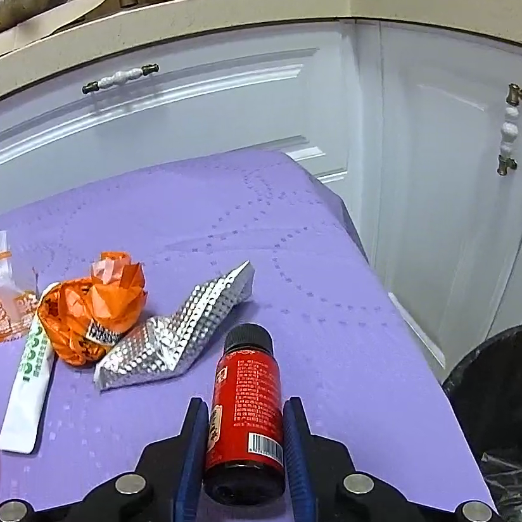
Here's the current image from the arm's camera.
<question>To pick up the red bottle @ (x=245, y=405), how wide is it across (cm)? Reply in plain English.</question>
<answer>The red bottle @ (x=245, y=405) has a width of 2.2 centimeters.</answer>
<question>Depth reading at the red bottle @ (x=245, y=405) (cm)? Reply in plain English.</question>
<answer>The depth of the red bottle @ (x=245, y=405) is 11.6 centimeters.</answer>
